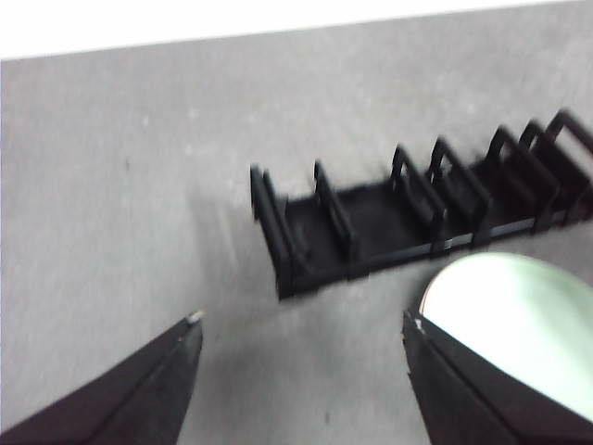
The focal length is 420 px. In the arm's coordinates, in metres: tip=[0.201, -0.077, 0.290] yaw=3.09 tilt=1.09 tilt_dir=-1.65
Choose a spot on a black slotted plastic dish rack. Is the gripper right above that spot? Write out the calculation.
Black slotted plastic dish rack: at (332, 235)
Where the gripper would land: below the picture
Error right in the picture ≈ 0.042 m
Error up in the picture ≈ 0.245 m
Picture right, in the arm's axes = (cos(yaw), sin(yaw)) = (cos(3.09), sin(3.09)) = (-0.999, 0.052)
Picture up, in the arm's axes = (-sin(yaw), cos(yaw)) = (-0.052, -0.999)
Move = error right · picture right + error up · picture up = 0.042 · (-0.999, 0.052) + 0.245 · (-0.052, -0.999) = (-0.055, -0.243) m
New position = tip + move = (0.201, -0.077) + (-0.055, -0.243) = (0.146, -0.320) m
Length of the move = √((-0.055)² + (-0.243)²) = 0.249 m
Lined up (within 0.02 m)? 0.249 ≥ 0.02, so no
